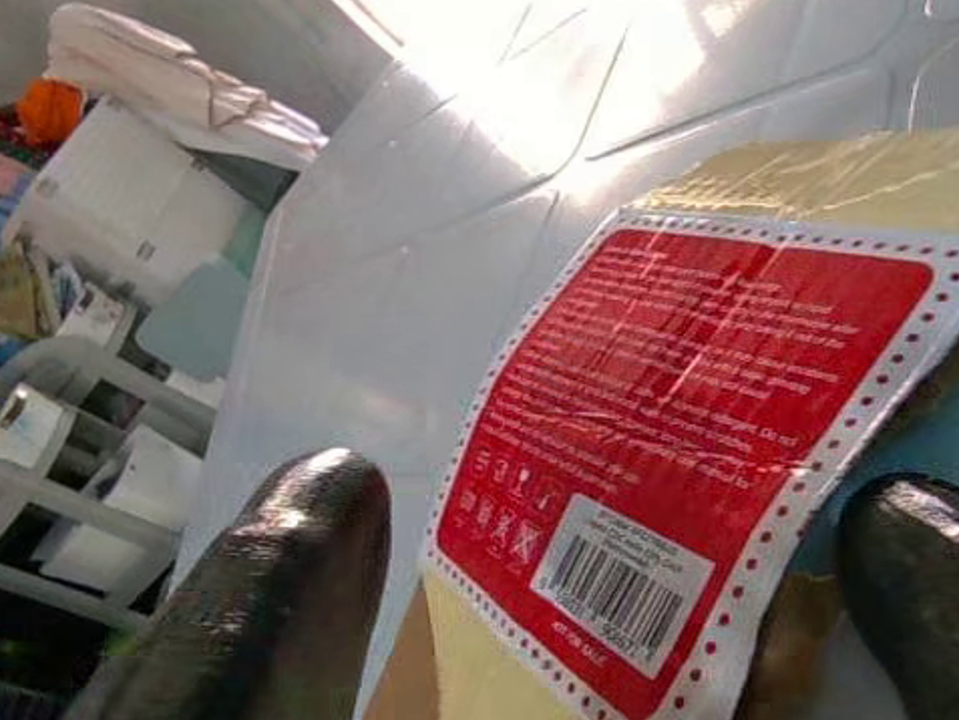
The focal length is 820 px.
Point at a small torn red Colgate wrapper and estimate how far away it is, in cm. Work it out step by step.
Location: (708, 365)
Opposite edges: (546, 681), (800, 224)
Apparent size = √((800 − 546)² + (681 − 224)²) = 523 px
Real size ≈ 8.4 cm
Distance from the camera = focal length × real size / apparent size = 820 × 8.4 / 523 = 13.2 cm
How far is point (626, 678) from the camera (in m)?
0.11
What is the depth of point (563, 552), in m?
0.13
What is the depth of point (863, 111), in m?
0.15
